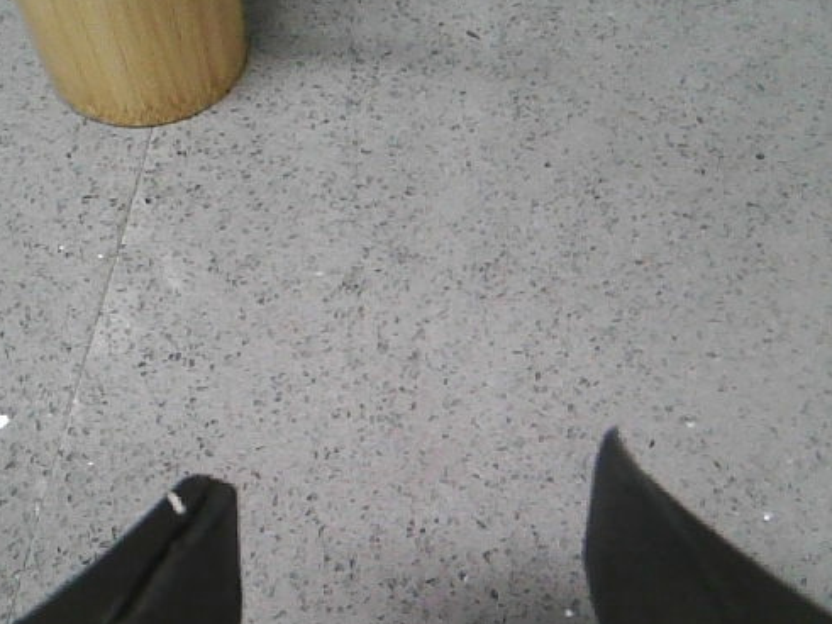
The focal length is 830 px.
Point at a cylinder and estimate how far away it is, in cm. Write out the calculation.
Pixel: (129, 7)
Opposite edges: (24, 20), (243, 20)
Size in pixels = 243 − 24 = 219 px
Actual size ≈ 7.8 cm
Distance from the camera = focal length × actual size ÷ size in pixels = 830 × 7.8 ÷ 219 = 29.6 cm
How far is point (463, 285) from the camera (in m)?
0.29
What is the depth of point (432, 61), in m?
0.35
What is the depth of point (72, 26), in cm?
28.5
